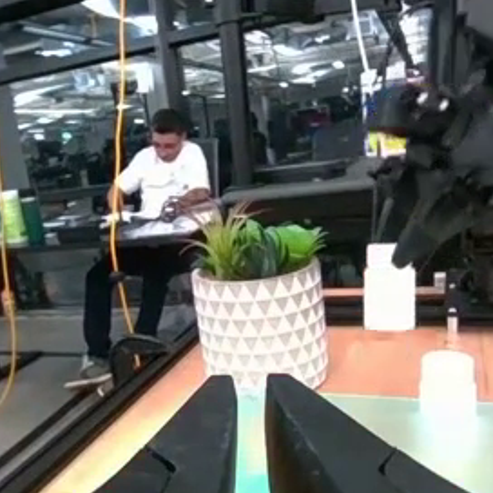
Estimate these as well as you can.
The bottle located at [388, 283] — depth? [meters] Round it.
0.48 meters
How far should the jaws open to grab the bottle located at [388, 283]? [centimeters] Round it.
4 centimeters
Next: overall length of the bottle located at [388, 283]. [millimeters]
70 millimeters
